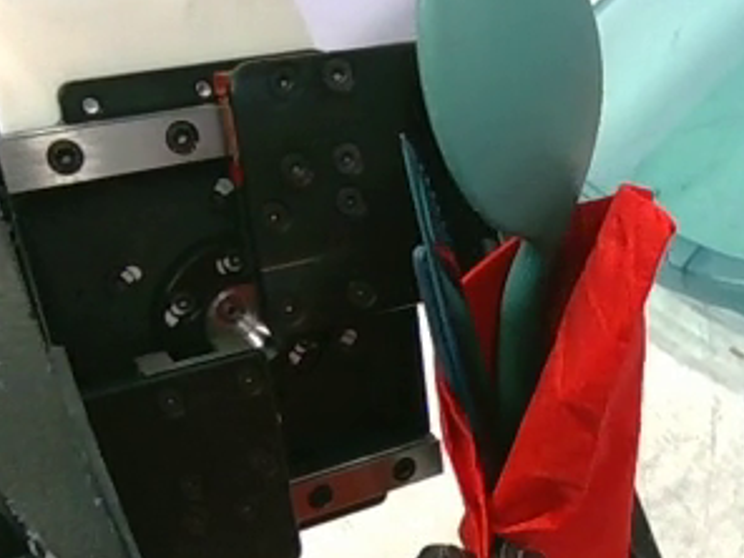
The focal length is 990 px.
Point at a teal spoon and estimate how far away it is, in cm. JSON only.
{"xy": [508, 43], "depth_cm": 12.5}
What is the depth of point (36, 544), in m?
0.140
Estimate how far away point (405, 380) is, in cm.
21.4
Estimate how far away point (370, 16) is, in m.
0.757
